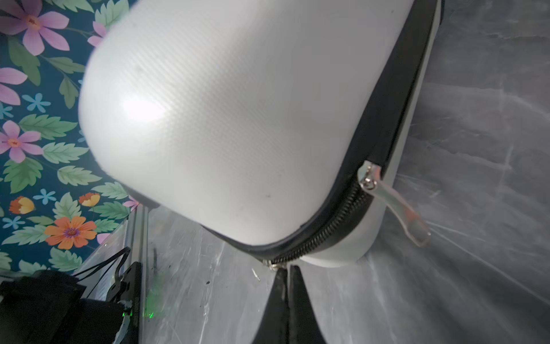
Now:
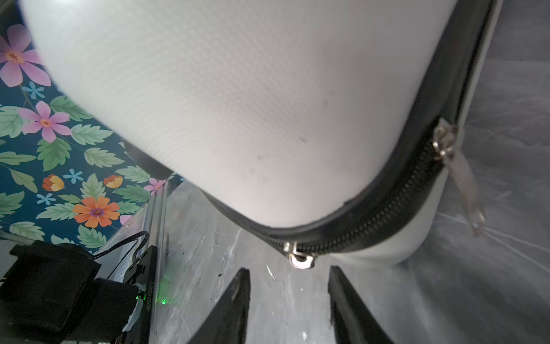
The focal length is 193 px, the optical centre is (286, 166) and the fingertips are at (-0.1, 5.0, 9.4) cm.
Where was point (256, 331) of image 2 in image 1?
[244, 328]
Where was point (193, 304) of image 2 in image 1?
[183, 313]
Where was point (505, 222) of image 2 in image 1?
[437, 215]
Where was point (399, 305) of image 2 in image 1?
[362, 289]
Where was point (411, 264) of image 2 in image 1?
[370, 255]
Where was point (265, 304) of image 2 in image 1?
[251, 304]
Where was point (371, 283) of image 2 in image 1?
[340, 273]
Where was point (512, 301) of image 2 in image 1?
[440, 274]
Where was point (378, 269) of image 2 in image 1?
[345, 262]
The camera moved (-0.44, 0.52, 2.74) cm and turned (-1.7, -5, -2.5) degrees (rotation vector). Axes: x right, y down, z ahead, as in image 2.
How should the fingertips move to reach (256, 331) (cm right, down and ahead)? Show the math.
In image 1: (244, 328)
Lens distortion: small
Without the rotation = (244, 328) rotated by (1.7, 5, 2.5) degrees = (256, 314)
Disparity in y = 314 - 331 = -17 px
Pixels from centre = 314 - 166 = 148 px
Depth = (focal length * move down - pixels from centre * move ahead) / disparity = (193 * 0.52 - 148 * 2.74) / (-17) = (100.36 - 405.52) / (-17) = -305.16 / (-17) = 18.0 cm
Right of the camera: about -2.9 cm
Down from the camera: about 14.5 cm
From the fingertips = (right, down, depth) - fingertips = (-2.9, 14.5, 18.0) - (-0.1, 5.0, 9.4) = (-2.8, 9.5, 8.6) cm
Would the fingertips close on that exact spot? no
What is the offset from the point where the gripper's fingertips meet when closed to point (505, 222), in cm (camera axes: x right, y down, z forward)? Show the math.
In image 1: (437, 215)
Lens distortion: small
Without the rotation = (437, 215) rotated by (1.7, 5, 2.5) degrees = (462, 220)
Disparity in x = 462 - 505 = -43 px
Pixels from centre = 462 - 286 = 176 px
Depth = (focal length * move right - pixels from centre * move ahead) / disparity = (193 * (-0.44) - 176 * 2.74) / (-43) = (-84.92 - 482.24) / (-43) = -567.16 / (-43) = 13.2 cm
Right of the camera: about 15.1 cm
Down from the camera: about 3.6 cm
From the fingertips = (right, down, depth) - fingertips = (15.1, 3.6, 13.2) - (-0.1, 5.0, 9.4) = (15.2, -1.4, 3.8) cm
Would the fingertips close on that exact spot? no
